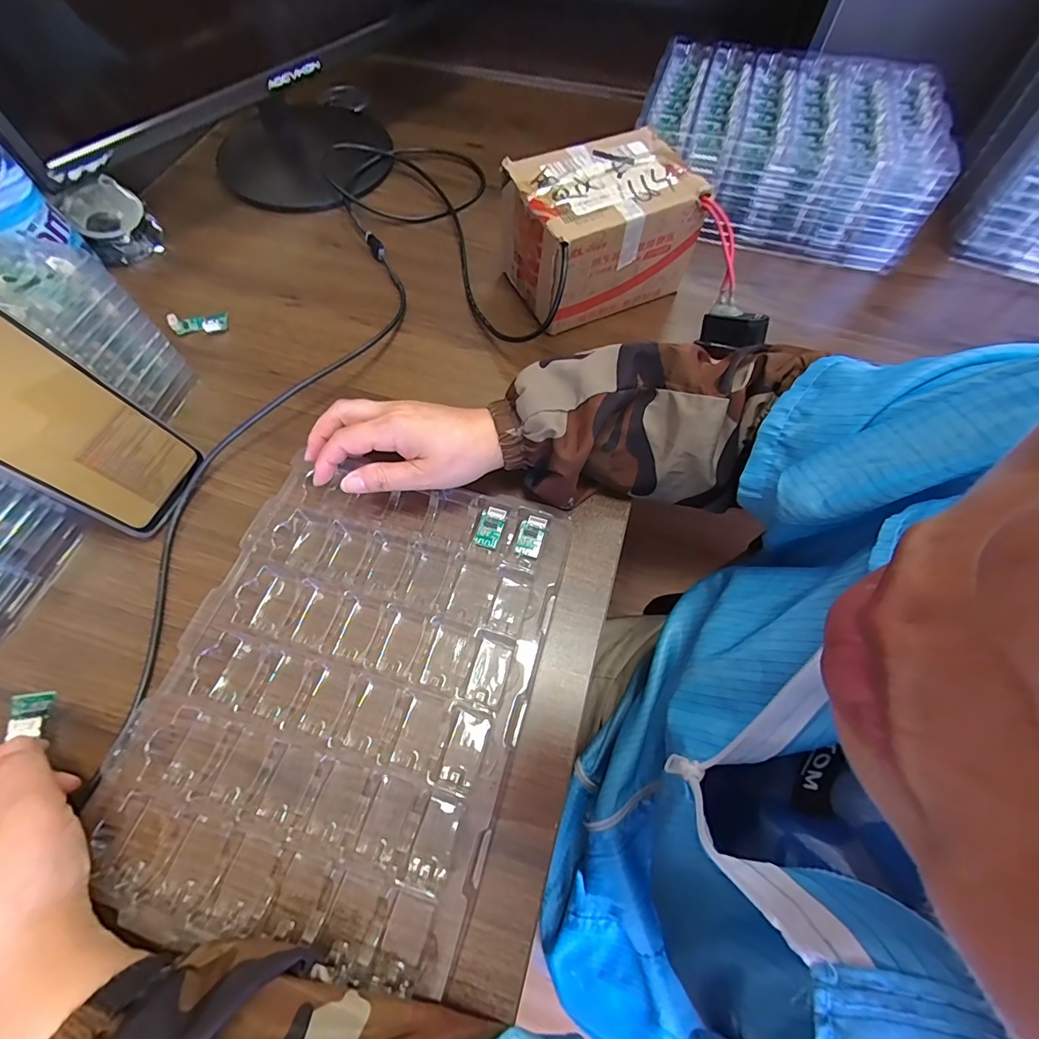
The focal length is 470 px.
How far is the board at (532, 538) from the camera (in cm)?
33.0
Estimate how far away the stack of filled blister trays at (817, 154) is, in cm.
49.3
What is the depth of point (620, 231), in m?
0.367
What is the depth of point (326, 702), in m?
0.274
